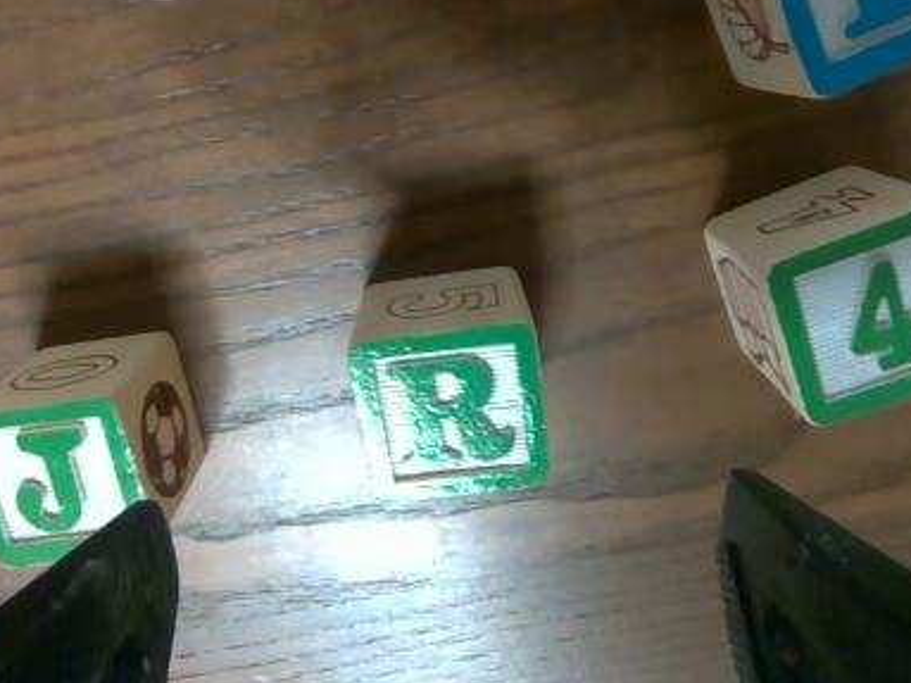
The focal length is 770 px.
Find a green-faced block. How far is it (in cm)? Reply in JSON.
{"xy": [445, 362], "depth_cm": 12.3}
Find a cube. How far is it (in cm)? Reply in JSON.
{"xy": [843, 260], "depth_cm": 11.6}
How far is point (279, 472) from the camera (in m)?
0.164
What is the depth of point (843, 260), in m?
0.116
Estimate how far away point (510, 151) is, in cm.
14.3
